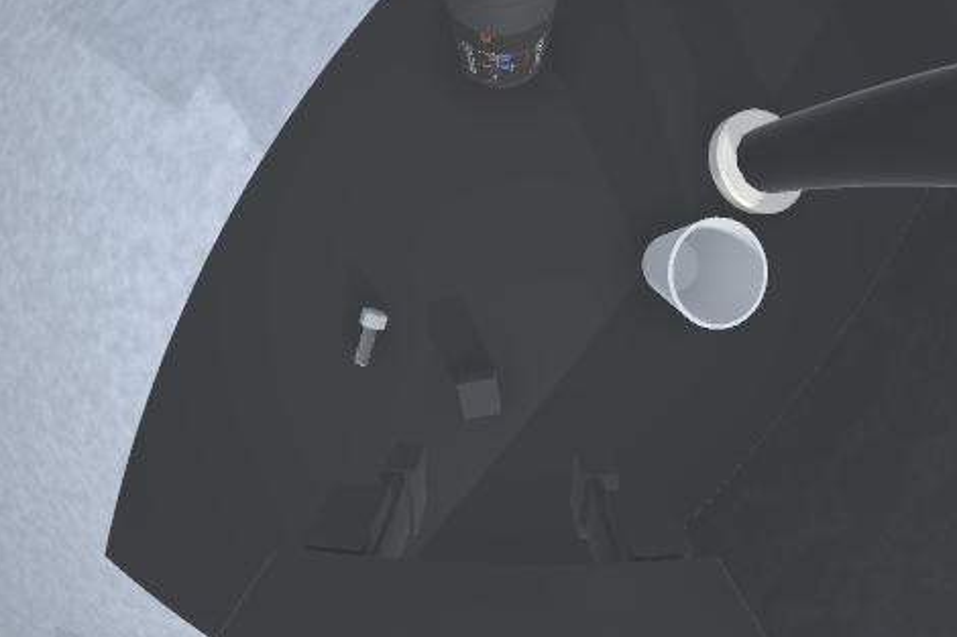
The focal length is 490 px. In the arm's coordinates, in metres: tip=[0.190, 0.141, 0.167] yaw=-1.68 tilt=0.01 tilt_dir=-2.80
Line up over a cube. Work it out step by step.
Cube: at (479, 393)
Going straight down, the gripper lands at: (501, 331)
Offset right in the image: about -0.015 m
Offset up in the image: about -0.044 m
Image right, in the arm's axes = (cos(yaw), sin(yaw)) = (cos(-1.68), sin(-1.68)) = (-0.109, -0.994)
Image up, in the arm's axes = (-sin(yaw), cos(yaw)) = (0.994, -0.109)
Move = offset right * image right + offset up * image up = -0.015 * (-0.109, -0.994) + (-0.044) * (0.994, -0.109) = (-0.042, 0.020) m
Target = tip + move = (0.190, 0.141) + (-0.042, 0.020) = (0.148, 0.161) m
Length of the move = sqrt((-0.042)^2 + 0.020^2) = 0.047 m
Already lined up (within 0.02 m)? 0.047 >= 0.02, so no
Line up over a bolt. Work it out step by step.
Bolt: at (369, 334)
Going straight down, the gripper lands at: (501, 331)
Offset right in the image: about -0.106 m
Offset up in the image: about -0.002 m
Image right, in the arm's axes = (cos(yaw), sin(yaw)) = (cos(-1.68), sin(-1.68)) = (-0.109, -0.994)
Image up, in the arm's axes = (-sin(yaw), cos(yaw)) = (0.994, -0.109)
Move = offset right * image right + offset up * image up = -0.106 * (-0.109, -0.994) + (-0.002) * (0.994, -0.109) = (0.010, 0.106) m
Target = tip + move = (0.190, 0.141) + (0.010, 0.106) = (0.200, 0.247) m
Length of the move = sqrt(0.010^2 + 0.106^2) = 0.106 m
Already lined up (within 0.02 m)? 0.106 >= 0.02, so no
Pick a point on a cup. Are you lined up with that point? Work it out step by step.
Cup: at (709, 271)
Going straight down, the gripper lands at: (501, 331)
Offset right in the image: about 0.164 m
Offset up in the image: about 0.059 m
Image right, in the arm's axes = (cos(yaw), sin(yaw)) = (cos(-1.68), sin(-1.68)) = (-0.109, -0.994)
Image up, in the arm's axes = (-sin(yaw), cos(yaw)) = (0.994, -0.109)
Move = offset right * image right + offset up * image up = 0.164 * (-0.109, -0.994) + 0.059 * (0.994, -0.109) = (0.041, -0.169) m
Target = tip + move = (0.190, 0.141) + (0.041, -0.169) = (0.231, -0.028) m
Length of the move = sqrt(0.041^2 + (-0.169)^2) = 0.174 m
Lined up (within 0.02 m)? 0.174 >= 0.02, so no
